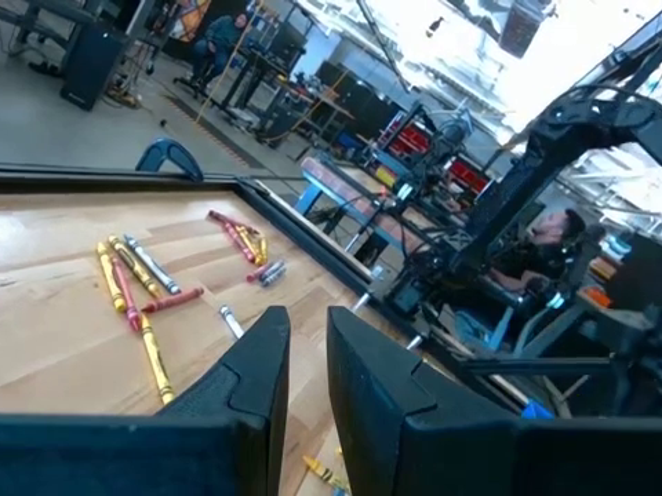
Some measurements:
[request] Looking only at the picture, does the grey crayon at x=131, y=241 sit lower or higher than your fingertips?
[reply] higher
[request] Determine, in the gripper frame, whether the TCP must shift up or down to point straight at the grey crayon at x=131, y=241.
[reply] down
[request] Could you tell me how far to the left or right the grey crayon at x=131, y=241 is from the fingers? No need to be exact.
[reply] left 16 centimetres
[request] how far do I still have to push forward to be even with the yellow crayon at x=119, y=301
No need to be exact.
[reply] 24 centimetres
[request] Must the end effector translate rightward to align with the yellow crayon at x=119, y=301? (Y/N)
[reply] N
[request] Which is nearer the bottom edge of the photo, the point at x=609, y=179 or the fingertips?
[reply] the fingertips
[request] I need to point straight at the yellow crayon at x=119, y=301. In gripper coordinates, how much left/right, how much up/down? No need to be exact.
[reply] left 14 centimetres and down 11 centimetres
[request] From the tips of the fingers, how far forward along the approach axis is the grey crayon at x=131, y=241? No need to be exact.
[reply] 34 centimetres
